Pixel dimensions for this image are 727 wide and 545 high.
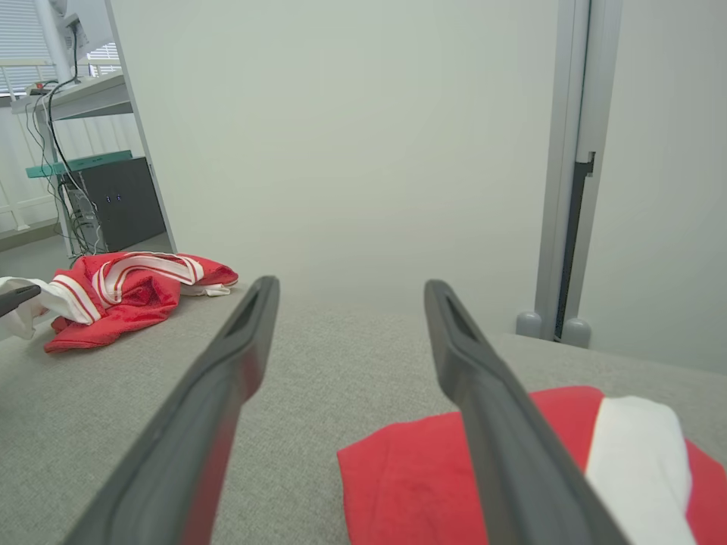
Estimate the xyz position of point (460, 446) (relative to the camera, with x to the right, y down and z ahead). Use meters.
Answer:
(0.042, 0.076, 0.161)

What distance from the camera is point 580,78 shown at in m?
0.472

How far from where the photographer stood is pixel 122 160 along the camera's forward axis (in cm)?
182.3

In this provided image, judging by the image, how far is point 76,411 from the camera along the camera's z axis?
298mm

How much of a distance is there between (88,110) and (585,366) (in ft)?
5.586

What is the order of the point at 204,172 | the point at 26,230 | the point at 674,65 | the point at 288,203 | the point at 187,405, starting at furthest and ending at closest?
the point at 26,230 → the point at 204,172 → the point at 288,203 → the point at 674,65 → the point at 187,405

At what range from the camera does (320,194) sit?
740 mm

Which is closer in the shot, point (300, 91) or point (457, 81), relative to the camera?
point (457, 81)

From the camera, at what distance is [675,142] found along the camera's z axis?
17.45 inches

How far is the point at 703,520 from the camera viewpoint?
129mm

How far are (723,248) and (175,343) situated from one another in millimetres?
668

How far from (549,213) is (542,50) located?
0.219 meters

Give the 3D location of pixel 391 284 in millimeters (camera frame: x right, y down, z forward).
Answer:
(56, 23, 733)

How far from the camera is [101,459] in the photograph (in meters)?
0.249

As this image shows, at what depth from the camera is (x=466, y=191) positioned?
59.5 centimetres

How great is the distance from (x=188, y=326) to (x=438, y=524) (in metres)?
0.367

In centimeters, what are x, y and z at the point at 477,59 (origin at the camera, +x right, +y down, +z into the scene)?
(16.2, -30.3, 51.8)

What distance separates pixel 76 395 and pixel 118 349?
72mm

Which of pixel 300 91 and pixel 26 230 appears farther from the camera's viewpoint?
pixel 26 230

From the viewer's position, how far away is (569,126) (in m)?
0.498

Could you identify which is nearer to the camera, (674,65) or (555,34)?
(674,65)

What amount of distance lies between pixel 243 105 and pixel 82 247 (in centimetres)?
168.2

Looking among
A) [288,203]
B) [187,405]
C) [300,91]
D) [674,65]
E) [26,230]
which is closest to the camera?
[187,405]
